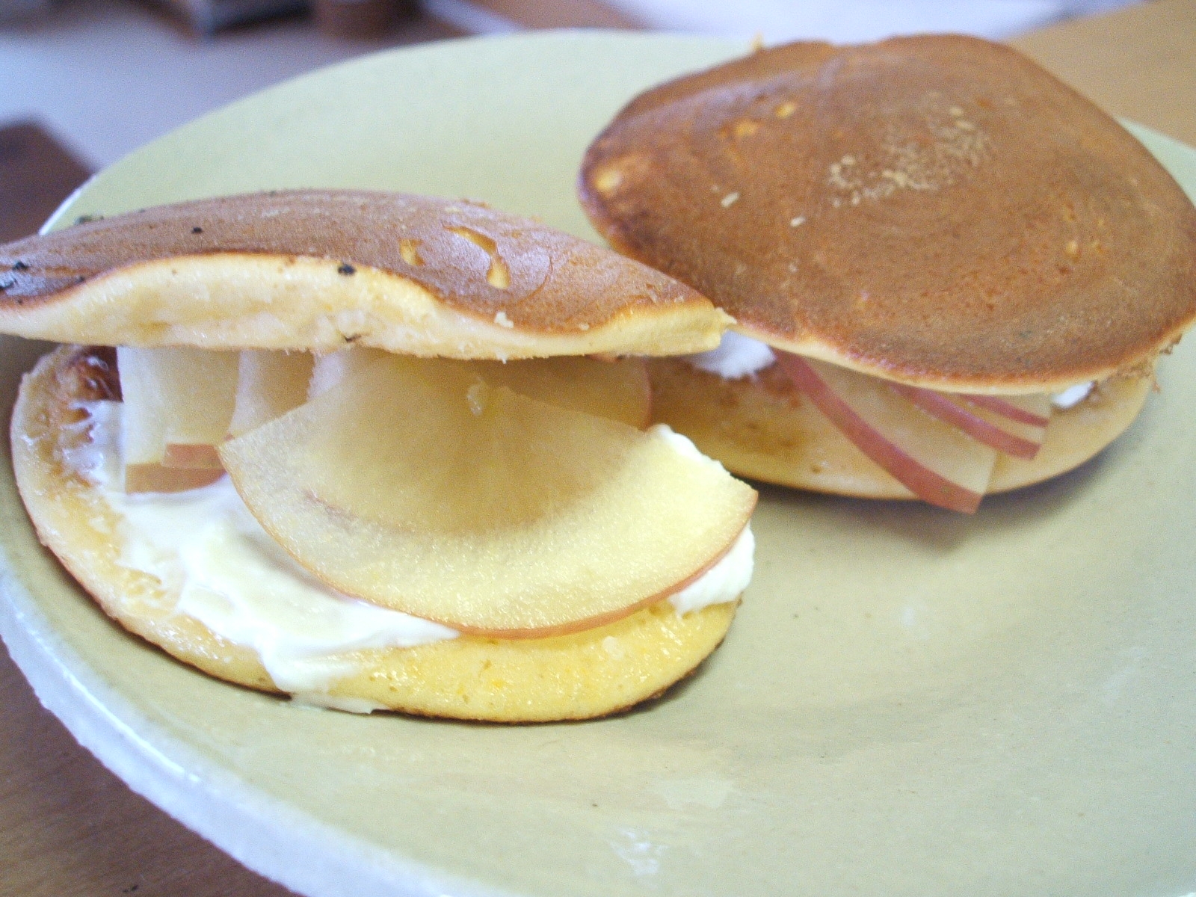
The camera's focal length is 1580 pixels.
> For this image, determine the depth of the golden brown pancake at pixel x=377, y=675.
roughly 18.2 centimeters
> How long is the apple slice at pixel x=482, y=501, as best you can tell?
roughly 6.3 centimeters
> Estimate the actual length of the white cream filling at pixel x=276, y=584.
roughly 7.2 centimeters
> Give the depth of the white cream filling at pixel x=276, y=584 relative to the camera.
roughly 18.7 centimeters
